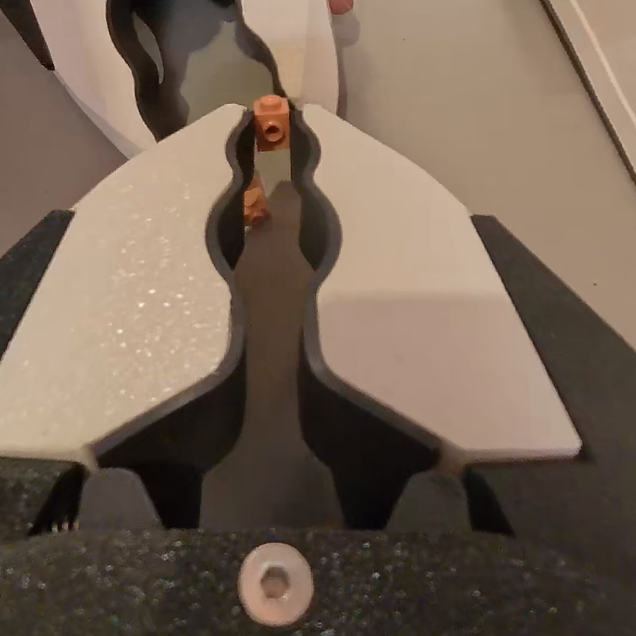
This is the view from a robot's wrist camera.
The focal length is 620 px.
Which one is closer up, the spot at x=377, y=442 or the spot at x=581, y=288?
That's the spot at x=377, y=442.
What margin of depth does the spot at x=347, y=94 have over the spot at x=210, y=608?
It's 13.9 centimetres farther away.
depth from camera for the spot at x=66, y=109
22.4 centimetres or so.
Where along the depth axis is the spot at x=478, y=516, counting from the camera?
It's about 7.0 centimetres away.
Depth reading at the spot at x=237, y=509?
Roughly 16.7 centimetres.
